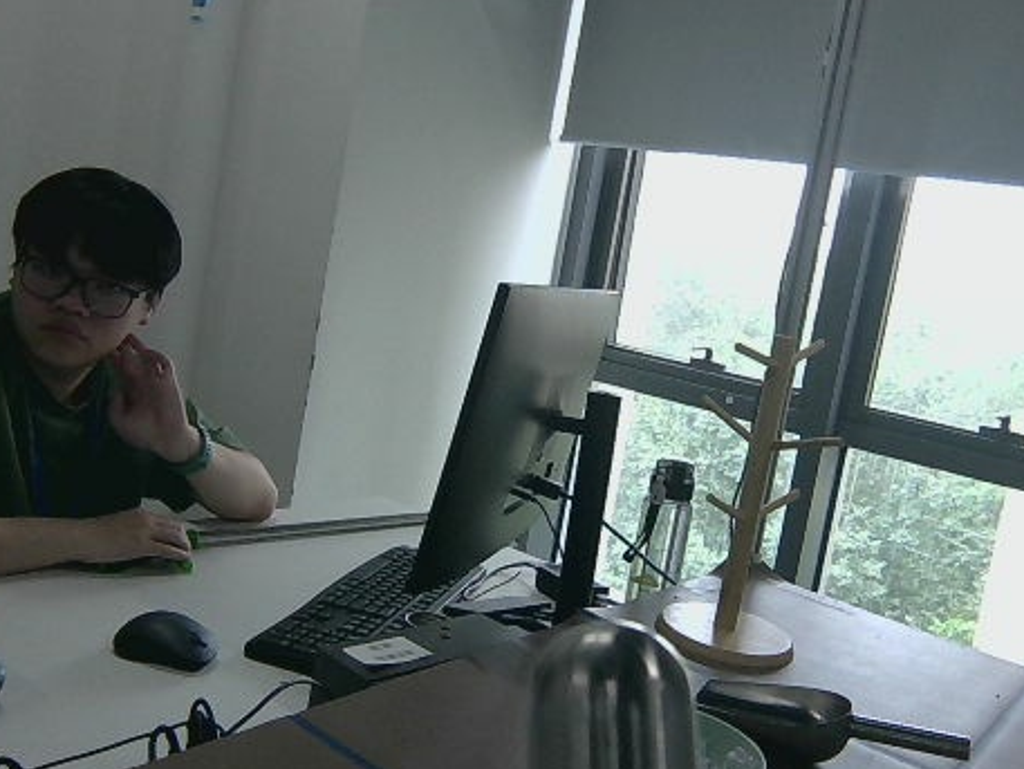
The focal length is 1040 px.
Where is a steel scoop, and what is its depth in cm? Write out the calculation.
Location: (796, 723)
Endpoints: (713, 714), (969, 744)
Apparent span = √((969 - 713)² + (744 - 714)²) = 258 px
Real span ≈ 20.5 cm
Distance = focal length × real span / apparent span = 1040 × 20.5 / 258 = 82.6 cm
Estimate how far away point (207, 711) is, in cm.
81.6
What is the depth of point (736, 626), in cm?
116.7
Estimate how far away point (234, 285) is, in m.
2.464
